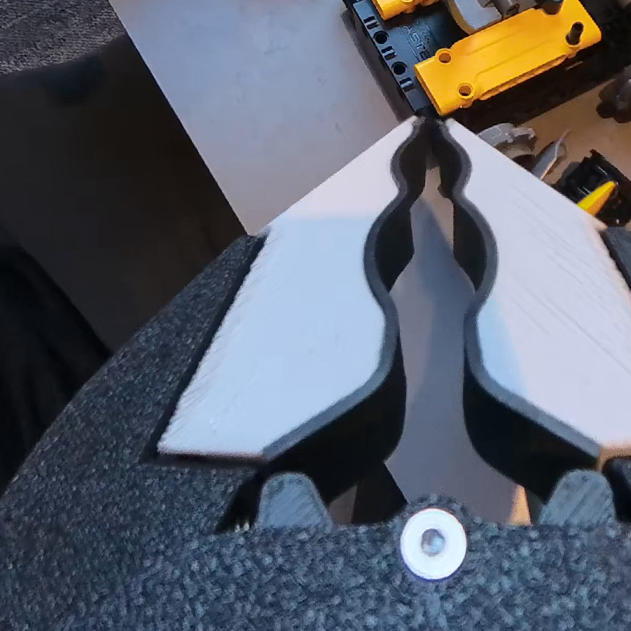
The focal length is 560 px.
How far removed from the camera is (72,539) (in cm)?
6.8

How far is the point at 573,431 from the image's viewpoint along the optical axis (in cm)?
6.5

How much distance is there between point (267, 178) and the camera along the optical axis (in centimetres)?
24.4

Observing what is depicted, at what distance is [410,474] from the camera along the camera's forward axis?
0.727 ft

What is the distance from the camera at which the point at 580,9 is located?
0.185m

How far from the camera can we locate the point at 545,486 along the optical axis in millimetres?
73
